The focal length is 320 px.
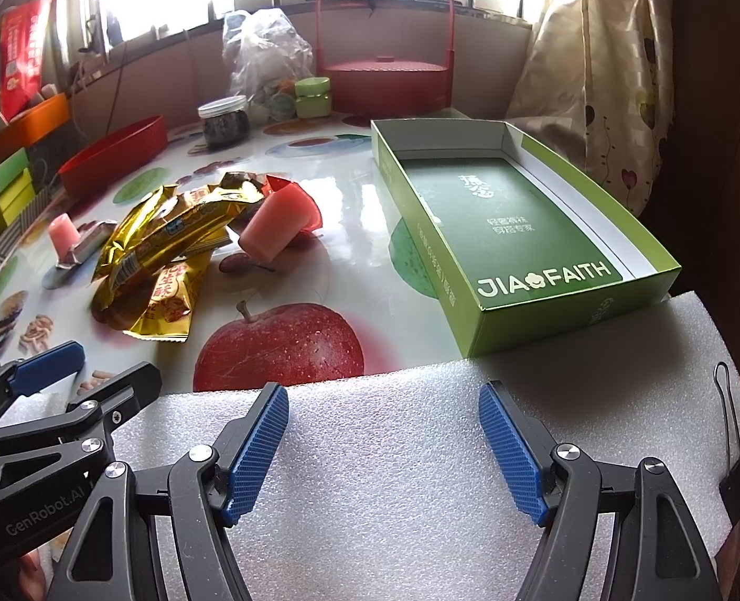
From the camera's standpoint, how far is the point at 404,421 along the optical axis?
0.383ft

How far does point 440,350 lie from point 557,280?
90 mm

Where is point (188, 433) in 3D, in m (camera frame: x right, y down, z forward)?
(-0.078, 0.056, 0.113)

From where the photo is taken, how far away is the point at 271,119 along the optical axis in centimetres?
43.1

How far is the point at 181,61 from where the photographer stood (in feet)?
1.490

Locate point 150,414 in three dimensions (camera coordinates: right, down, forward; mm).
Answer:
(-103, 53, 118)

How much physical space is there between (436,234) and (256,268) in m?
0.110

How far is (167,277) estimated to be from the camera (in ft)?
0.521

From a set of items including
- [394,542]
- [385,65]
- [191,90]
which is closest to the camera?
[394,542]

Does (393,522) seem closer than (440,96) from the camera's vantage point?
Yes

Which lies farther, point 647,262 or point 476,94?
point 476,94

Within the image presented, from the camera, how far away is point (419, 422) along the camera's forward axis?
4.59 inches

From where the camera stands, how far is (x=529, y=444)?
0.236 feet

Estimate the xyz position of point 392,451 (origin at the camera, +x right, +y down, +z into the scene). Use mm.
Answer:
(8, 55, 109)

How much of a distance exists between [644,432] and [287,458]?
156 mm

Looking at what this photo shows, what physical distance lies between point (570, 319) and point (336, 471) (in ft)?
0.396

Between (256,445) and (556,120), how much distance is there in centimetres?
72.1

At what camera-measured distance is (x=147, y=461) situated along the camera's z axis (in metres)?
0.102

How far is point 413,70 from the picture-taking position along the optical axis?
0.386 m

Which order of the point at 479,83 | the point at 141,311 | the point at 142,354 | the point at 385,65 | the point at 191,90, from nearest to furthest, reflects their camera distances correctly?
the point at 142,354 → the point at 141,311 → the point at 385,65 → the point at 191,90 → the point at 479,83

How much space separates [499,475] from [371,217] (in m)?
0.179

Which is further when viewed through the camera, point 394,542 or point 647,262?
point 647,262

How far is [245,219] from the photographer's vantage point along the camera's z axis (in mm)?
189
